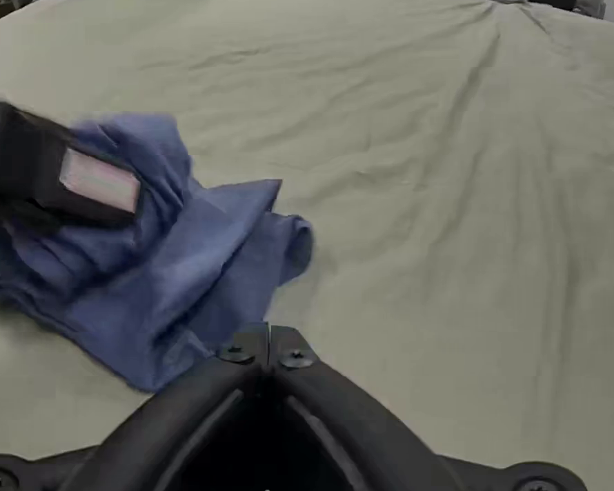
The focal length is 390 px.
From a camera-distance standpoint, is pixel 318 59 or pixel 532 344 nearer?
pixel 532 344

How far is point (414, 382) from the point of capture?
0.21m

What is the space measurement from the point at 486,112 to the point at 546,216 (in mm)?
165

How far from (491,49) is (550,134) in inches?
9.87

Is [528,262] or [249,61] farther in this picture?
[249,61]

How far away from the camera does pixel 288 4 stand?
699mm

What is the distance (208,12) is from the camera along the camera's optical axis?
681 mm

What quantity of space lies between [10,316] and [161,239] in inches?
5.18

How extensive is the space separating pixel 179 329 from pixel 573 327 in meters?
0.25

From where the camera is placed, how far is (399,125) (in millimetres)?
379

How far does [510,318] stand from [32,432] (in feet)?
0.95

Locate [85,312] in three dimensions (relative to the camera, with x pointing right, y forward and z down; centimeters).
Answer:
(-12.4, 20.2, 4.4)

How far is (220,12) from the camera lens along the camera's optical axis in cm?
67.1

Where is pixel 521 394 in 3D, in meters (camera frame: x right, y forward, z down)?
(0.122, 0.201, 0.092)

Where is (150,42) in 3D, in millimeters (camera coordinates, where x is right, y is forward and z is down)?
(-267, 564, -335)

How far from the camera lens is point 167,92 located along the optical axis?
43.2 centimetres

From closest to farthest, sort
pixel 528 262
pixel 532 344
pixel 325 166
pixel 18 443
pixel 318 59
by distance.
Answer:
pixel 18 443 → pixel 532 344 → pixel 528 262 → pixel 325 166 → pixel 318 59

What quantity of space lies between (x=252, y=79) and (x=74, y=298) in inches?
13.96

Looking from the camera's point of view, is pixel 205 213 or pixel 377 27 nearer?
pixel 205 213

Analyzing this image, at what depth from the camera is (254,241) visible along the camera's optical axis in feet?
0.76

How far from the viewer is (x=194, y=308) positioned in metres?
0.22

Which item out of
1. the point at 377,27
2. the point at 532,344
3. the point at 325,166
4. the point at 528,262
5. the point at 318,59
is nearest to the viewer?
the point at 532,344

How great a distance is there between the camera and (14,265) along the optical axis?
0.19 metres
